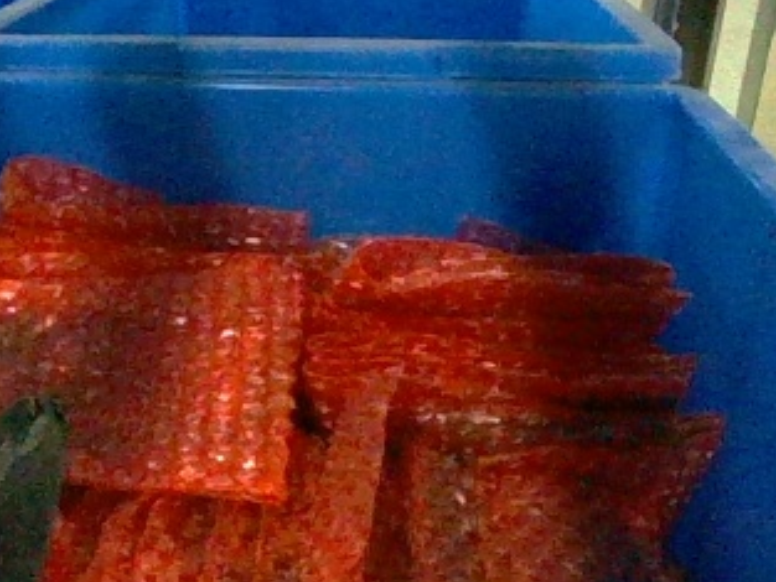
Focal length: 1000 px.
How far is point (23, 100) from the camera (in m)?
0.463
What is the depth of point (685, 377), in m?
0.382
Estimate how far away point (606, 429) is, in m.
0.364
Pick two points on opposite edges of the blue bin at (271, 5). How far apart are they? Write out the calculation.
Actual size ≈ 35.1 cm
Edge pixels: (19, 3), (636, 10)
Apparent size = √((636 − 19)² + (10 − 3)²) = 617 px
